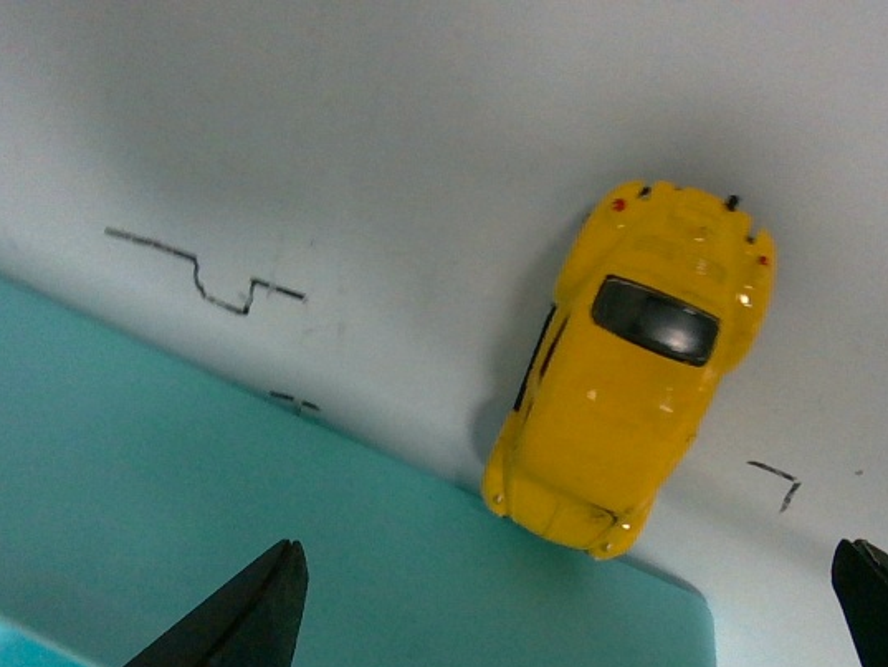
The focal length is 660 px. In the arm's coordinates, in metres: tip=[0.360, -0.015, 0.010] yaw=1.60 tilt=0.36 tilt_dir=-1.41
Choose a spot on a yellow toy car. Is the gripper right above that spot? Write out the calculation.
Yellow toy car: at (634, 373)
Spot straight below the gripper: (623, 389)
Offset right in the image: about 0.001 m
Offset up in the image: about 0.003 m
Image right, in the arm's axes = (cos(yaw), sin(yaw)) = (cos(1.60), sin(1.60)) = (-0.029, 1.000)
Image up, in the arm's axes = (-sin(yaw), cos(yaw)) = (-1.000, -0.029)
Move = offset right * image right + offset up * image up = 0.001 * (-0.029, 1.000) + 0.003 * (-1.000, -0.029) = (-0.003, 0.001) m
Target = tip + move = (0.360, -0.015) + (-0.003, 0.001) = (0.357, -0.014) m
Length of the move = sqrt((-0.003)^2 + 0.001^2) = 0.003 m
Lined up (within 0.02 m)? 0.003 < 0.02, so yes
